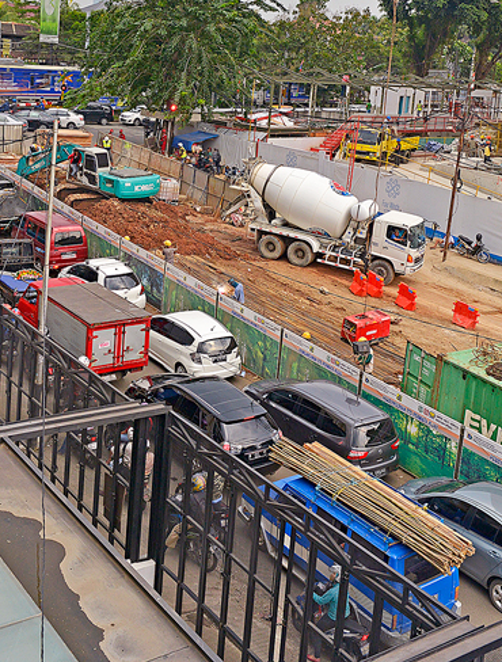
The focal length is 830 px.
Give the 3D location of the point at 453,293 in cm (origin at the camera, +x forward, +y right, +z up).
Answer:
(2798, 683, 127)

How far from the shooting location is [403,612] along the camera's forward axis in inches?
203

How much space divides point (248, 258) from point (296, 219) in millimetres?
2225

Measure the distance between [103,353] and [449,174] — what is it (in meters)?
31.7

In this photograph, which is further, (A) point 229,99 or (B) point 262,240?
(A) point 229,99

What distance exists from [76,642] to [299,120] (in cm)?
6049

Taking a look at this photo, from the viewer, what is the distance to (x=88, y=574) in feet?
20.2

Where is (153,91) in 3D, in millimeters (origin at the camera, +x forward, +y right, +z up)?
(45370, -5412, 13354)

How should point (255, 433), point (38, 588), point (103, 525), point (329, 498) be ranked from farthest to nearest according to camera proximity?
point (255, 433)
point (329, 498)
point (103, 525)
point (38, 588)

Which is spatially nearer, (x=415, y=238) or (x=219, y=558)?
(x=219, y=558)

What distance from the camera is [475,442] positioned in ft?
47.2

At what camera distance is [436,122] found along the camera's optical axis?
211 feet

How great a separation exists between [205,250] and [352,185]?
11.3 m

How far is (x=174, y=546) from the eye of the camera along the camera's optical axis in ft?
39.9

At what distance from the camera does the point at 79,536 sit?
665cm

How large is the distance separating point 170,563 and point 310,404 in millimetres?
4902

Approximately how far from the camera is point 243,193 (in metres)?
35.4

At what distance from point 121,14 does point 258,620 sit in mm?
41584

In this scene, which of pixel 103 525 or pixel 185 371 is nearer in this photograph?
pixel 103 525

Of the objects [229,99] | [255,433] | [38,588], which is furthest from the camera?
[229,99]

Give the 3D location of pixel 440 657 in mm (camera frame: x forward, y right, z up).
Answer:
(4211, 931, -1601)

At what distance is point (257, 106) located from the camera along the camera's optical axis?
251ft

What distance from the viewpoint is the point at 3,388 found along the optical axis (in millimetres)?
11938
